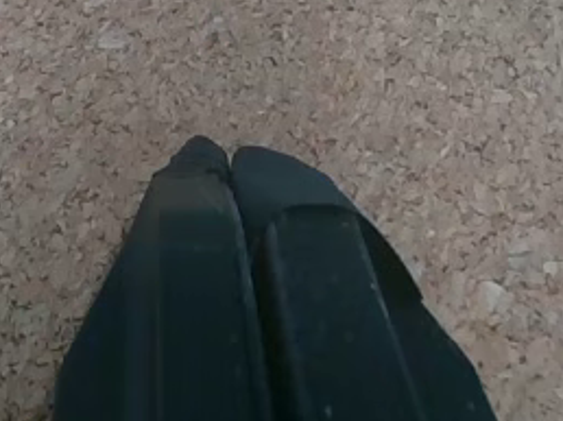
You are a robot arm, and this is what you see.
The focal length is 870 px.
deeper object, the spot at pixel x=393, y=105 vs the spot at pixel x=402, y=299:
The spot at pixel x=393, y=105.
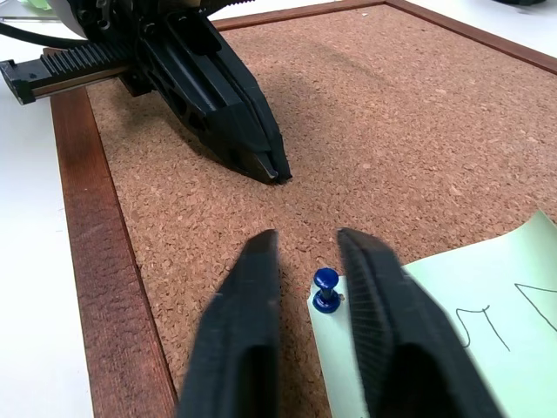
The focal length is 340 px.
deeper object, the spot at pixel x=452, y=295 vs the spot at pixel x=259, y=47:
The spot at pixel x=259, y=47.
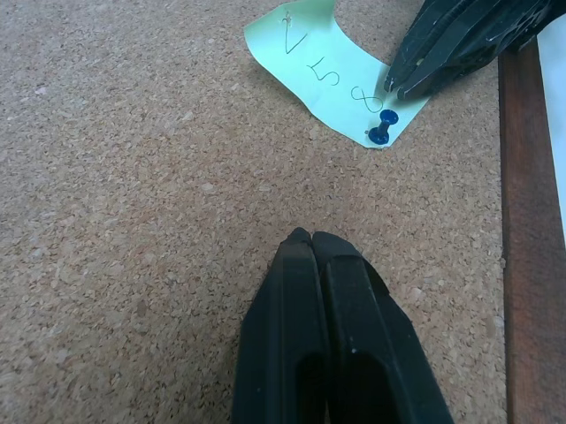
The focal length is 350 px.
deeper object, the spot at pixel x=537, y=392 vs the spot at pixel x=422, y=239:
The spot at pixel x=422, y=239.
